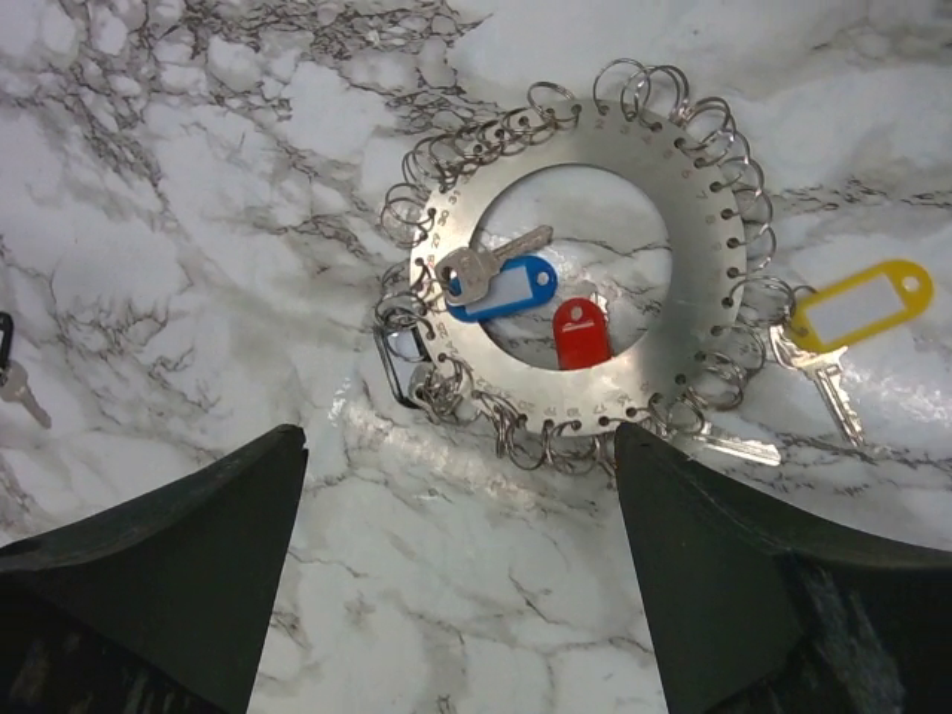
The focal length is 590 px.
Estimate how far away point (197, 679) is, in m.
0.090
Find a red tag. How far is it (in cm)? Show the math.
Position in the image: (580, 327)
Endpoints: (575, 298), (586, 367)
Apparent span = √((586 - 575)² + (367 - 298)²) = 70 px
True span ≈ 2.9 cm
Distance = focal length · true span / apparent span = 590 · 2.9 / 70 = 24.4 cm
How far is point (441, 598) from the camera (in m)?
0.270
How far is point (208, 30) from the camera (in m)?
0.308
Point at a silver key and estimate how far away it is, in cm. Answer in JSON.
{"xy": [470, 267], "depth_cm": 25.7}
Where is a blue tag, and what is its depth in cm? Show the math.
Position in the image: (527, 281)
Endpoints: (497, 275), (509, 315)
Apparent span = √((509 - 497)² + (315 - 275)²) = 42 px
True span ≈ 1.8 cm
Distance = focal length · true span / apparent span = 590 · 1.8 / 42 = 25.3 cm
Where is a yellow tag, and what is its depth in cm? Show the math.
Position in the image: (890, 293)
Endpoints: (847, 279), (872, 335)
Apparent span = √((872 - 847)² + (335 - 279)²) = 61 px
True span ≈ 2.2 cm
Distance = focal length · true span / apparent span = 590 · 2.2 / 61 = 21.3 cm
